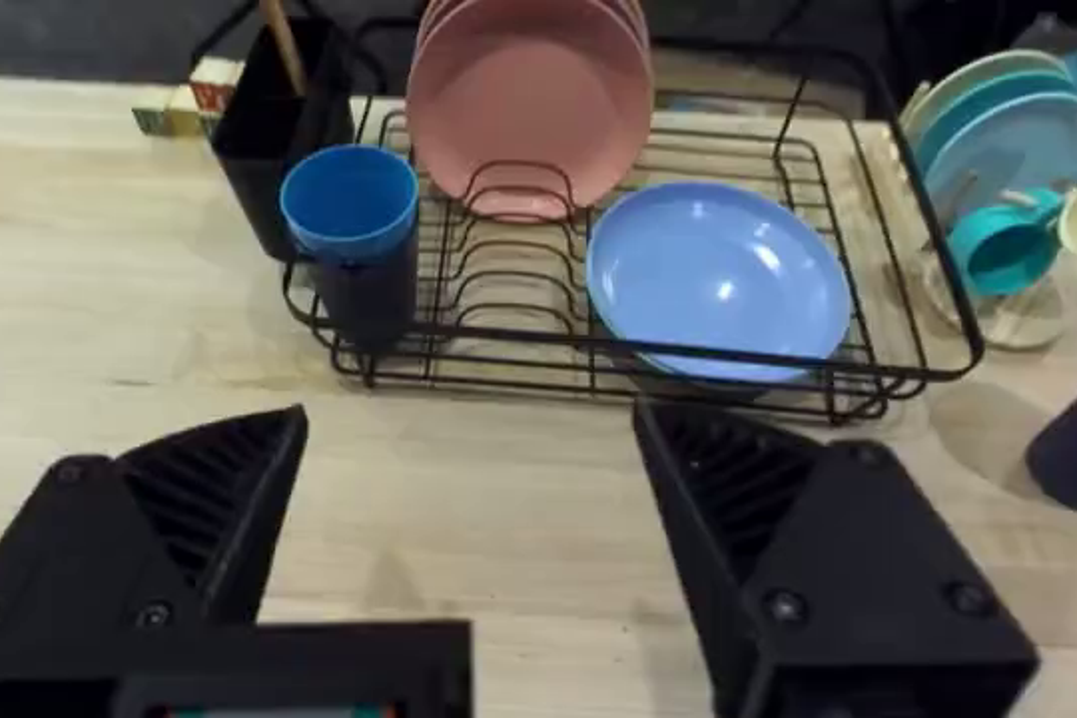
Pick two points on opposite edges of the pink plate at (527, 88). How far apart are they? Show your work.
Real span ~ 17.7 cm
Edges: (407, 109), (651, 109)
Apparent span = 651 - 407 = 244 px
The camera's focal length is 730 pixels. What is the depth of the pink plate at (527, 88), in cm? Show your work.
Depth = focal length * real span / apparent span = 730 * 17.7 / 244 = 53.0 cm
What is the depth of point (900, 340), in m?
0.526
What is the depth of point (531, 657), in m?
0.404
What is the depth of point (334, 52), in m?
0.505
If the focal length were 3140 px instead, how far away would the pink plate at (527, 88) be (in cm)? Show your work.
Depth = focal length * real span / apparent span = 3140 * 17.7 / 244 = 227.8 cm
